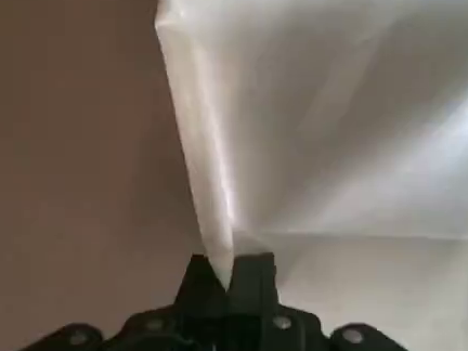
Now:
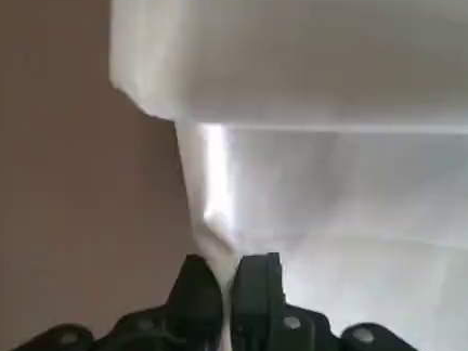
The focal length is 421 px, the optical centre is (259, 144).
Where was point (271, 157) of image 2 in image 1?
[236, 54]
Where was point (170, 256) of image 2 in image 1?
[101, 180]
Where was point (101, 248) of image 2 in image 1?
[20, 164]
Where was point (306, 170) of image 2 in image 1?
[272, 75]
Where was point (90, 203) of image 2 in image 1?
[16, 98]
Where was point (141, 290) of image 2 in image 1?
[59, 226]
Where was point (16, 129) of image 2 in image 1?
out of view
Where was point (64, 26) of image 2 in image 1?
out of view
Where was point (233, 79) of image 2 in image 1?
out of view
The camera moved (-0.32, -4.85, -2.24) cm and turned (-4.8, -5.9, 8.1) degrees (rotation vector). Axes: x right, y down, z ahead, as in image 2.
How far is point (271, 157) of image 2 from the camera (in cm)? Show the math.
In image 1: (236, 54)
Lens distortion: small
Corrected for the turn = (236, 54) rotated by (4.8, 5.9, -8.1) degrees = (264, 18)
Shift in y = 18 - 157 = -139 px
Pixels from centre = 18 - 144 = -126 px
Depth = (focal length · move down - pixels from centre · move ahead) / shift = (421 · (-4.85) - (-126) · (-2.24)) / (-139) = (-2041.85 - 282.24) / (-139) = -2324.09 / (-139) = 16.7 cm
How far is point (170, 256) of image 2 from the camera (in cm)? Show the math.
In image 1: (101, 180)
Lens distortion: small
Corrected for the turn = (101, 180) rotated by (4.8, 5.9, -8.1) degrees = (153, 162)
Shift in y = 162 - 256 = -94 px
Pixels from centre = 162 - 144 = 18 px
Depth = (focal length · move down - pixels from centre · move ahead) / shift = (421 · (-4.85) - 18 · (-2.24)) / (-94) = (-2041.85 - (-40.32)) / (-94) = -2001.53 / (-94) = 21.3 cm
